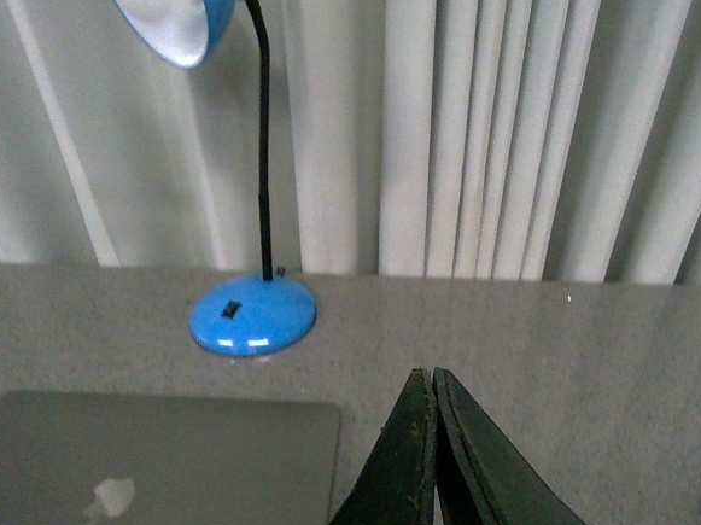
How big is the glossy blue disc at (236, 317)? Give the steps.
Real size ≈ 13.5 cm
Edge pixels: (191, 325), (315, 305)
Apparent size = √((315 − 191)² + (325 − 305)²) = 126 px
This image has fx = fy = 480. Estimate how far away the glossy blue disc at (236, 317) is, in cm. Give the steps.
Distance = focal length × real size ÷ apparent size = 480 × 13.5 ÷ 126 = 51.4 cm
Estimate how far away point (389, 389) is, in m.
0.453
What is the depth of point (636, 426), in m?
0.415
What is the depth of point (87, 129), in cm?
54.3
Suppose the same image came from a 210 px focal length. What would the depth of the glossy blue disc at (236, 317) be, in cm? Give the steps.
Distance = focal length × real size ÷ apparent size = 210 × 13.5 ÷ 126 = 22.5 cm
